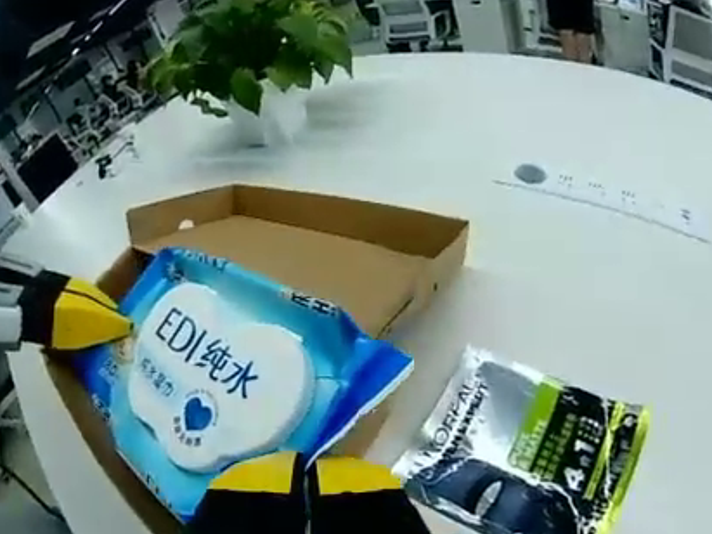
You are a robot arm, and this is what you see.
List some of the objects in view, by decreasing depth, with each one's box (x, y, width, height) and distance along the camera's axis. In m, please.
- white office chair: [62, 127, 44, 38]; 4.627 m
- computer monitor: [5, 134, 73, 72]; 2.068 m

